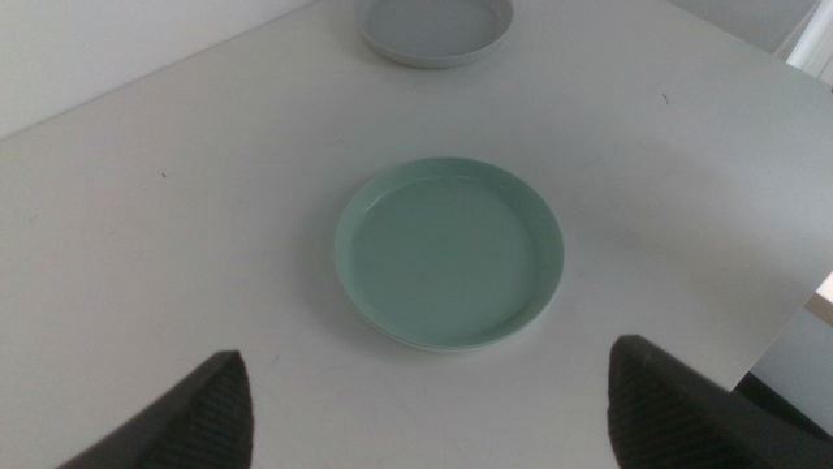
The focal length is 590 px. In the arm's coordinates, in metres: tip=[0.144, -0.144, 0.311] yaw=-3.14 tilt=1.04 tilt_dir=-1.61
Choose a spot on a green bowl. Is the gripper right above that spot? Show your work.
Green bowl: at (448, 250)
Going straight down, the gripper lands: below the picture
Gap right in the picture ≈ 0.038 m
Gap up in the picture ≈ 0.244 m
Picture right, in the arm's axes = (cos(yaw), sin(yaw)) = (cos(-3.14), sin(-3.14)) = (-1.000, -0.002)
Picture up, in the arm's axes = (-sin(yaw), cos(yaw)) = (0.002, -1.000)
Move = gap right × picture right + gap up × picture up = 0.038 × (-1.000, -0.002) + 0.244 × (0.002, -1.000) = (-0.038, -0.244) m
New position = tip + move = (0.144, -0.144) + (-0.038, -0.244) = (0.106, -0.388) m
Distance to move = √((-0.038)² + (-0.244)²) = 0.247 m
Lined up (within 0.02 m)? 0.247 ≥ 0.02, so no
